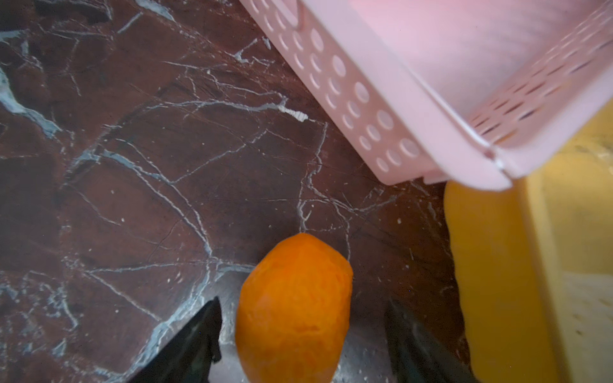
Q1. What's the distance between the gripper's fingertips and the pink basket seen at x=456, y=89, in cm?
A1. 17.0

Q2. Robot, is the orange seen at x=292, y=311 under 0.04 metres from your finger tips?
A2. Yes.

